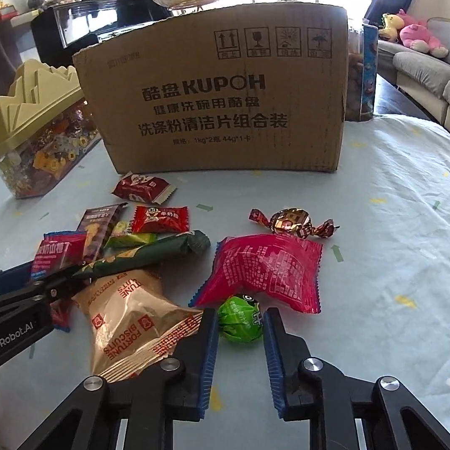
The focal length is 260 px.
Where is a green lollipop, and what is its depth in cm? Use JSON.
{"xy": [240, 317], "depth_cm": 11.8}
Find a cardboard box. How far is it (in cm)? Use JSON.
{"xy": [244, 86], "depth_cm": 16.7}
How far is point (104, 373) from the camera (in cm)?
9.7
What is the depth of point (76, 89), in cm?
27.8
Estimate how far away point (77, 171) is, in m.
0.292
